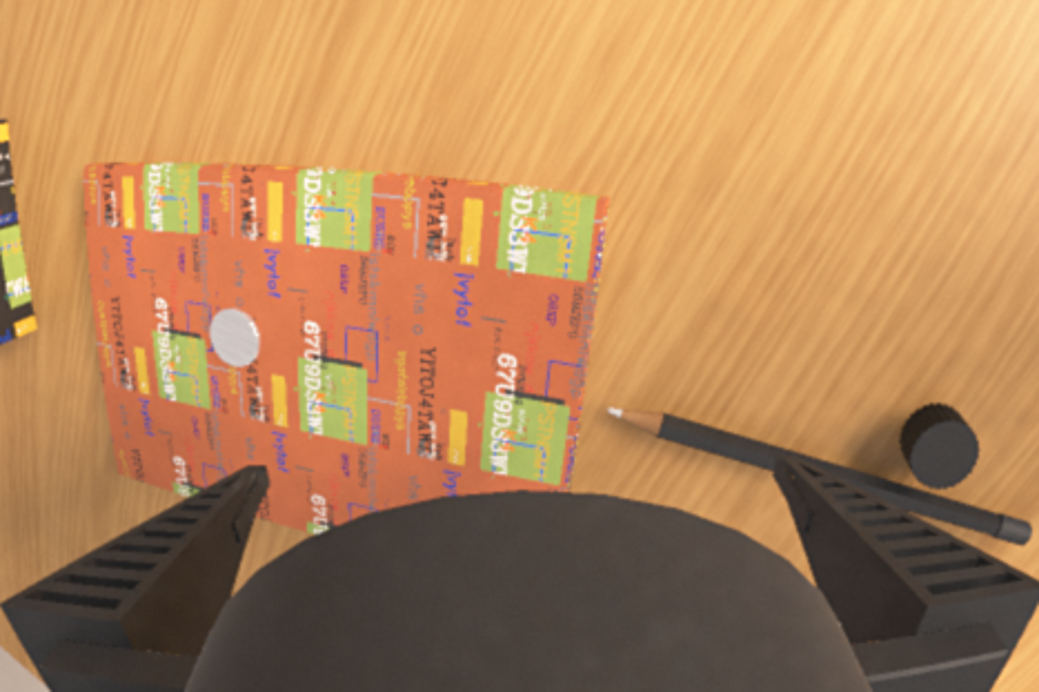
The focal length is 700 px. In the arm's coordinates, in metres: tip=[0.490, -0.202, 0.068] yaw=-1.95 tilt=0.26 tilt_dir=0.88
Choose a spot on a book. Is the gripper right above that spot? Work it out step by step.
Book: at (352, 323)
Going straight down, the gripper lands at: (593, 328)
Offset right in the picture: about -0.072 m
Offset up in the picture: about 0.000 m
Picture right, in the arm's axes = (cos(yaw), sin(yaw)) = (cos(-1.95), sin(-1.95)) = (-0.370, -0.929)
Picture up, in the arm's axes = (-sin(yaw), cos(yaw)) = (0.929, -0.370)
Move = offset right * picture right + offset up * picture up = -0.072 * (-0.370, -0.929) + 0.000 * (0.929, -0.370) = (0.027, 0.067) m
Goal = tip + move = (0.490, -0.202) + (0.027, 0.067) = (0.517, -0.135) m
Length of the move = sqrt(0.027^2 + 0.067^2) = 0.072 m
Lined up (within 0.02 m)? 0.072 >= 0.02, so no
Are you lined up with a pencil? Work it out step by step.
Pencil: at (871, 481)
Going straight down, the gripper lands at: (593, 328)
Offset right in the picture: about 0.088 m
Offset up in the picture: about -0.039 m
Picture right, in the arm's axes = (cos(yaw), sin(yaw)) = (cos(-1.95), sin(-1.95)) = (-0.370, -0.929)
Picture up, in the arm's axes = (-sin(yaw), cos(yaw)) = (0.929, -0.370)
Move = offset right * picture right + offset up * picture up = 0.088 * (-0.370, -0.929) + (-0.039) * (0.929, -0.370) = (-0.069, -0.067) m
Goal = tip + move = (0.490, -0.202) + (-0.069, -0.067) = (0.421, -0.269) m
Length of the move = sqrt((-0.069)^2 + (-0.067)^2) = 0.096 m
Lined up (within 0.02 m)? 0.096 >= 0.02, so no
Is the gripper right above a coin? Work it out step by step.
Coin: at (234, 337)
Going straight down, the gripper lands at: (593, 328)
Offset right in the picture: about -0.117 m
Offset up in the picture: about -0.006 m
Picture right, in the arm's axes = (cos(yaw), sin(yaw)) = (cos(-1.95), sin(-1.95)) = (-0.370, -0.929)
Picture up, in the arm's axes = (-sin(yaw), cos(yaw)) = (0.929, -0.370)
Move = offset right * picture right + offset up * picture up = -0.117 * (-0.370, -0.929) + (-0.006) * (0.929, -0.370) = (0.038, 0.111) m
Goal = tip + move = (0.490, -0.202) + (0.038, 0.111) = (0.528, -0.091) m
Length of the move = sqrt(0.038^2 + 0.111^2) = 0.117 m
Lined up (within 0.02 m)? 0.117 >= 0.02, so no
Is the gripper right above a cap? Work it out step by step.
Cap: at (939, 446)
Going straight down, the gripper lands at: (593, 328)
Offset right in the picture: about 0.105 m
Offset up in the picture: about -0.022 m
Picture right, in the arm's axes = (cos(yaw), sin(yaw)) = (cos(-1.95), sin(-1.95)) = (-0.370, -0.929)
Picture up, in the arm's axes = (-sin(yaw), cos(yaw)) = (0.929, -0.370)
Move = offset right * picture right + offset up * picture up = 0.105 * (-0.370, -0.929) + (-0.022) * (0.929, -0.370) = (-0.059, -0.089) m
Goal = tip + move = (0.490, -0.202) + (-0.059, -0.089) = (0.431, -0.291) m
Length of the move = sqrt((-0.059)^2 + (-0.089)^2) = 0.107 m
Lined up (within 0.02 m)? 0.107 >= 0.02, so no
